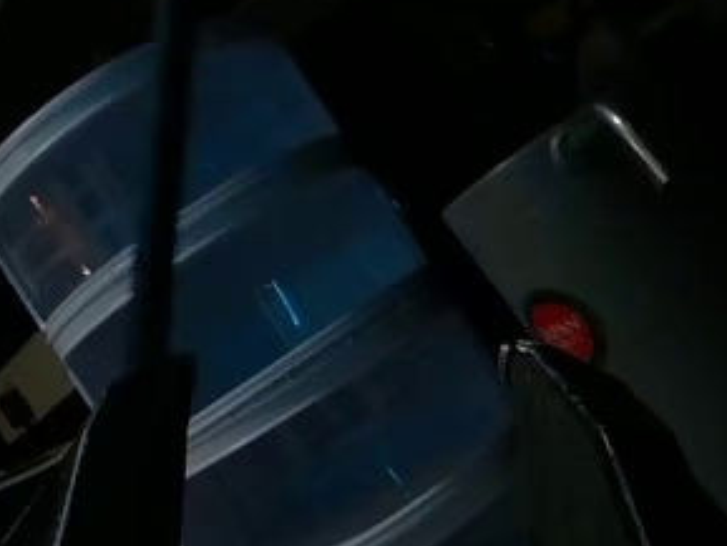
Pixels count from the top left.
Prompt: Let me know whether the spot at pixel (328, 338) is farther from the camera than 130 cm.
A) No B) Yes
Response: A

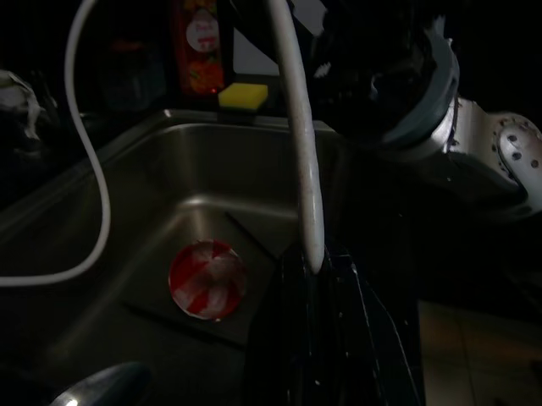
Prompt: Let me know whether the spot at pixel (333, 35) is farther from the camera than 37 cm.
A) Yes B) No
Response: B

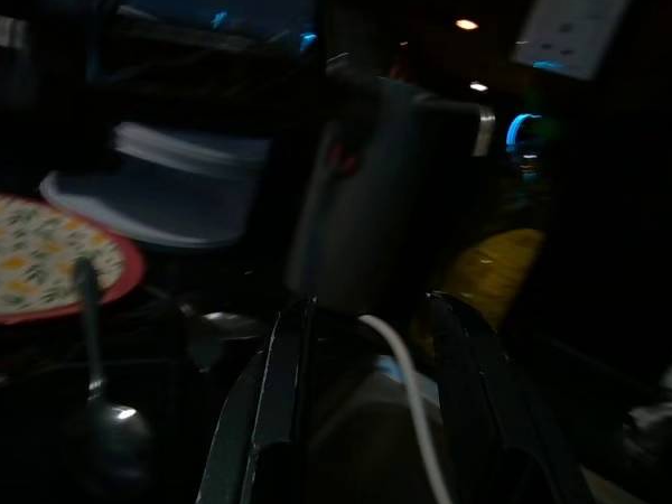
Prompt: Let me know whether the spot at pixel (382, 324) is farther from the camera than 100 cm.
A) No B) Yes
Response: A

